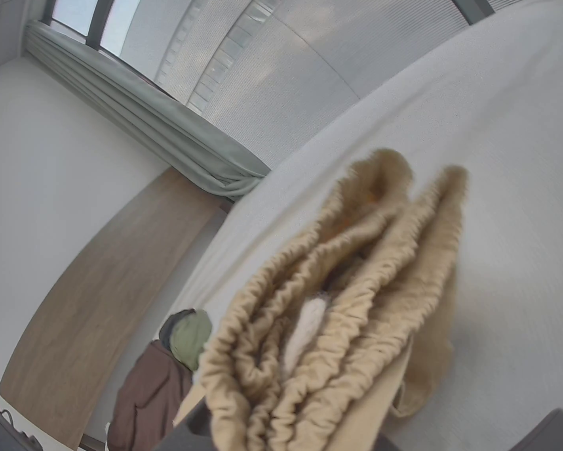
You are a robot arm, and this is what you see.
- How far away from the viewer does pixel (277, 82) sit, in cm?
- About 90.4 cm
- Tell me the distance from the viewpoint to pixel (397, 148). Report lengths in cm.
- About 27.0 cm
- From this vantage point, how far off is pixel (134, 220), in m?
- About 0.862 m
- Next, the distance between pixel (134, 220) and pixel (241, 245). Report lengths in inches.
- About 27.3 in
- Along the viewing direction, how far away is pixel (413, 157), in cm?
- About 22.1 cm
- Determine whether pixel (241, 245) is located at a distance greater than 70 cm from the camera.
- No
